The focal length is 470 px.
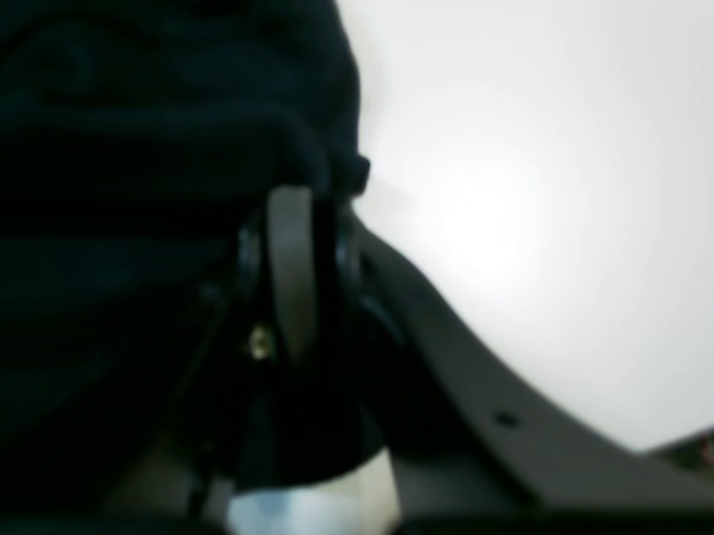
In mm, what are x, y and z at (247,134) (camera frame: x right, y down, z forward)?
(-29, -36, 124)

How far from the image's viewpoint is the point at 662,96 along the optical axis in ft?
0.54

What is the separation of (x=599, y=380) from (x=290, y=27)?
0.14 meters

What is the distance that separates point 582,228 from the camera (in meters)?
0.15

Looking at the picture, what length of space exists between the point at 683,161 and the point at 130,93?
0.577 feet

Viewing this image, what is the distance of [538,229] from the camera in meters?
0.15

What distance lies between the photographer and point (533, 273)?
0.497ft

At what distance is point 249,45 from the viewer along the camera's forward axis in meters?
0.13

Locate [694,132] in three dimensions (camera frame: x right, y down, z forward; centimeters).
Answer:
(11.2, -4.5, 16.5)

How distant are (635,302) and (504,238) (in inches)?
1.93

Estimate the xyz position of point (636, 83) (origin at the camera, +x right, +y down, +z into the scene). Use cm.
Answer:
(9.1, -6.0, 16.1)

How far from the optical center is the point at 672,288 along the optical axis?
6.39 inches

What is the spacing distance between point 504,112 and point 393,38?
42 mm

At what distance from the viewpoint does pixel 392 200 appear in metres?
0.14

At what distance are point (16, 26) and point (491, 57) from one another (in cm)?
14.1

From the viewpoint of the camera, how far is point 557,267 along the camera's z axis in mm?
153

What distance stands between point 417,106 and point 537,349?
83mm

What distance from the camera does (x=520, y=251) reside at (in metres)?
0.15
